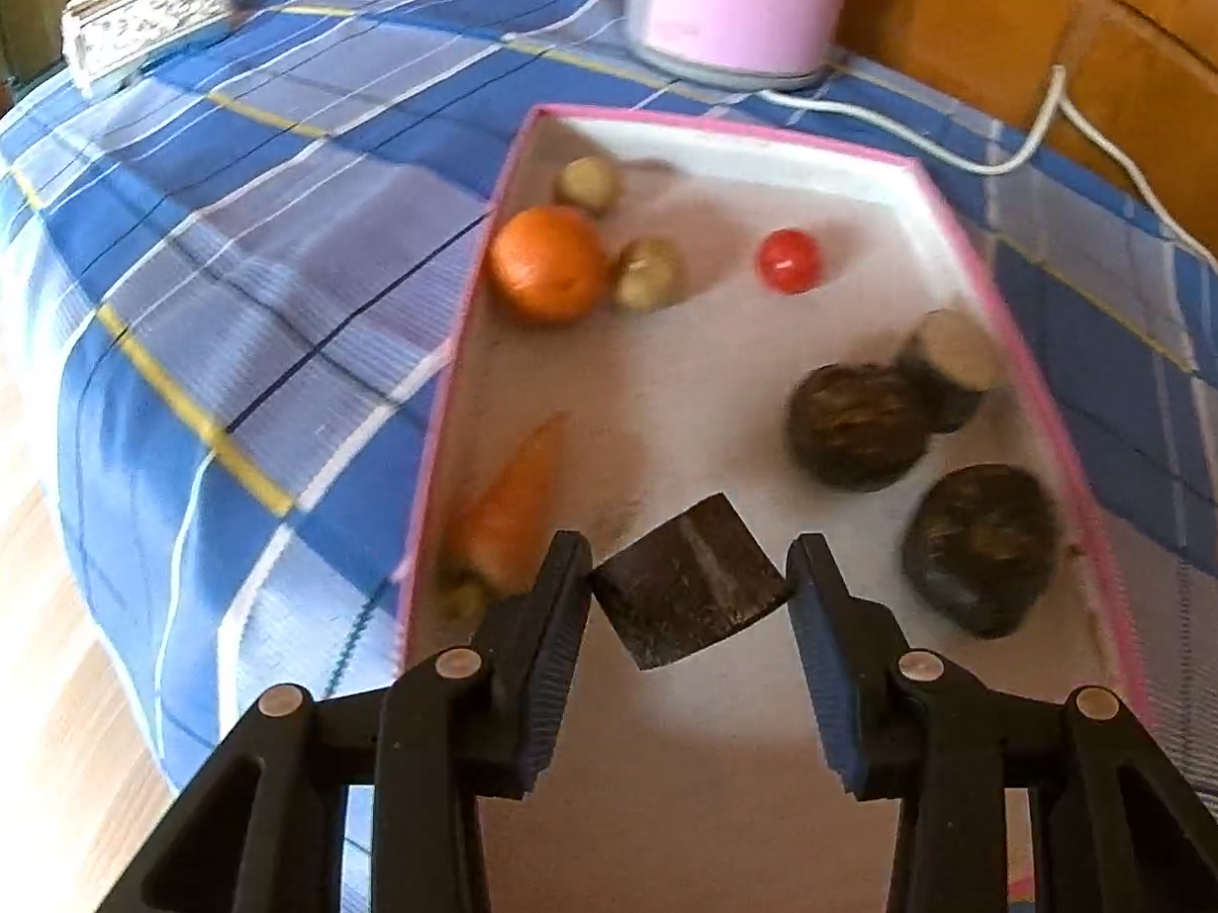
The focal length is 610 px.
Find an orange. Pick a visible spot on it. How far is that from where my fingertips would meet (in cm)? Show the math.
Where the fingertips would meet: at (684, 545), depth ≈ 13.1 cm
Orange: at (544, 258), depth ≈ 17.7 cm
Ahead = object depth − fingertip depth = 17.7 − 13.1 = 4.6 cm
Right of the fingertips ≈ -4.2 cm
Down from the fingertips ≈ -7.3 cm
Total distance = √(ahead² + right² + down²) = √(4.6² + (-4.2)² + (-7.3)²) = 9.6 cm
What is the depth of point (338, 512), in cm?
14.7
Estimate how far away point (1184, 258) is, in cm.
36.0
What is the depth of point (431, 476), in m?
0.129
